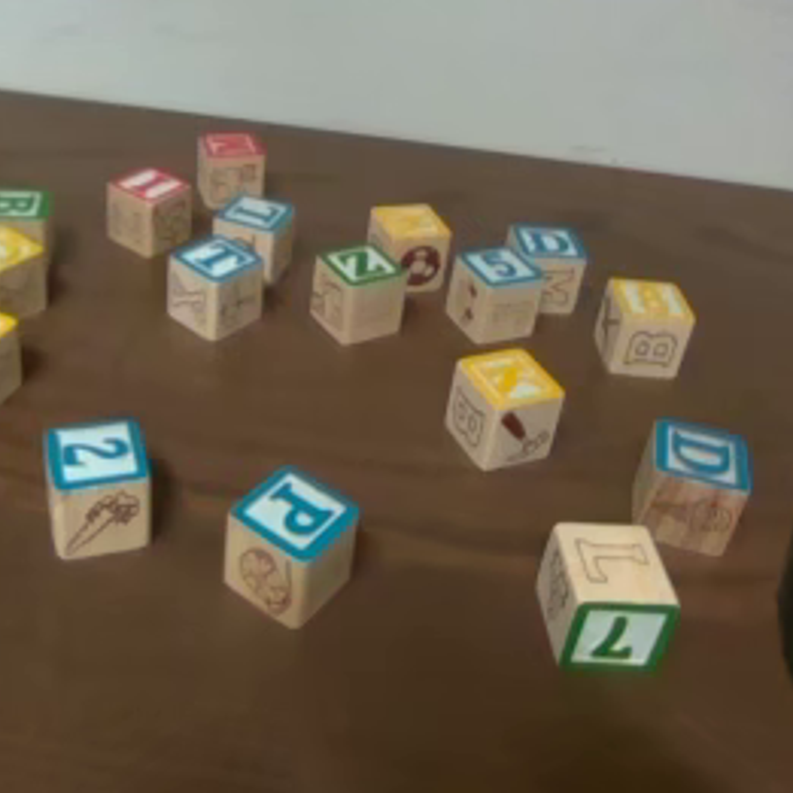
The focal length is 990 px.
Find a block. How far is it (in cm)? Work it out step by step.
Pixel: (296, 521)
Edges: (234, 505), (343, 583)
Size in the image = sqrt((343 - 234)^2 + (583 - 505)^2) = 134 px
Physical size ≈ 4.2 cm
Depth = focal length * physical size / size in the image = 990 * 4.2 / 134 = 31.0 cm
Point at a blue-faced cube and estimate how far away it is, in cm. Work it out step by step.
Pixel: (694, 472)
Edges: (672, 546), (710, 430)
Size in the image = sqrt((710 - 672)^2 + (546 - 430)^2) = 122 px
Physical size ≈ 4.2 cm
Depth = focal length * physical size / size in the image = 990 * 4.2 / 122 = 34.1 cm
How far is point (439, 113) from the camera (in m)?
0.610
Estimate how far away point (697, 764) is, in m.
0.269
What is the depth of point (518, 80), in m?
0.591
